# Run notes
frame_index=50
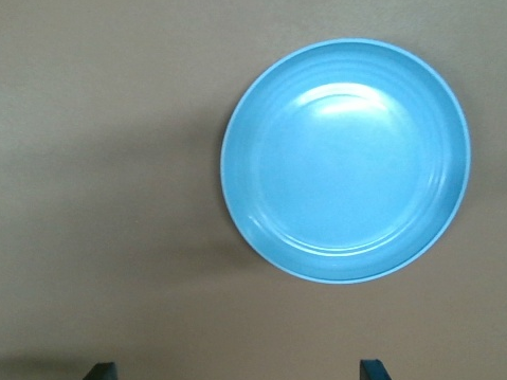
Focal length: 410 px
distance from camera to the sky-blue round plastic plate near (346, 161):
344 mm
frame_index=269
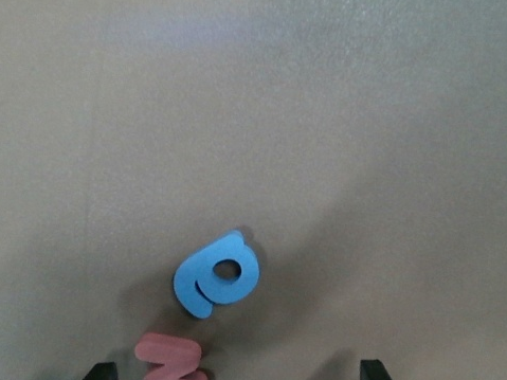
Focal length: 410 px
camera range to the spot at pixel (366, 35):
146 mm
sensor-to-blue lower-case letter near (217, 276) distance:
155 mm
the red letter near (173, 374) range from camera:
156 mm
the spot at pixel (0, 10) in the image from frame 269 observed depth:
150 mm
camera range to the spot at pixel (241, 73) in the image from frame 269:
149 mm
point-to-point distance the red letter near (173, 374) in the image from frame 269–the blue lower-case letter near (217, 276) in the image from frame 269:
43 mm
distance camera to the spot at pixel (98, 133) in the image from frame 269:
154 mm
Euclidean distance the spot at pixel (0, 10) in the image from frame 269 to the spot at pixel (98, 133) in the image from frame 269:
53 mm
